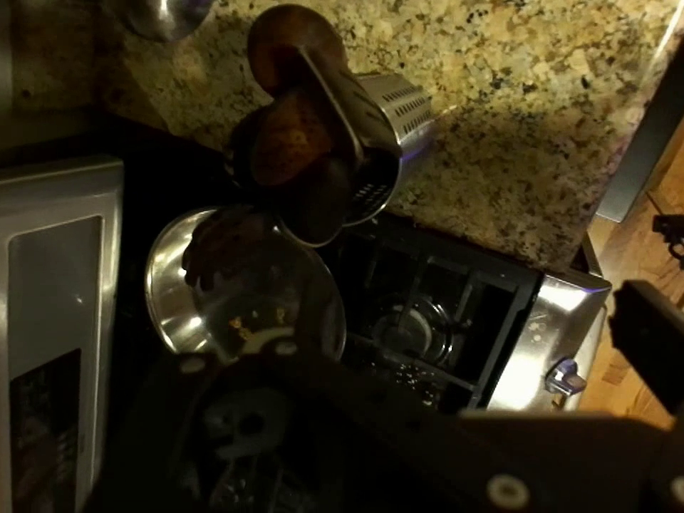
The depth at the spot at pixel x=630, y=293 is 0.15 m.
The spot at pixel x=464, y=87 lies at a distance from the spot at pixel x=630, y=293 of about 0.46 m.
Given the spot at pixel x=497, y=479 and the spot at pixel x=462, y=200, the farther one from the lens is the spot at pixel x=462, y=200.
The spot at pixel x=462, y=200 and the spot at pixel x=491, y=472 sit about 0.56 m from each other.
Judging by eye, the spot at pixel x=241, y=291 is 0.73 m from the camera.
The actual distance between the spot at pixel x=241, y=291 and the spot at pixel x=497, y=479 is close to 0.68 m.
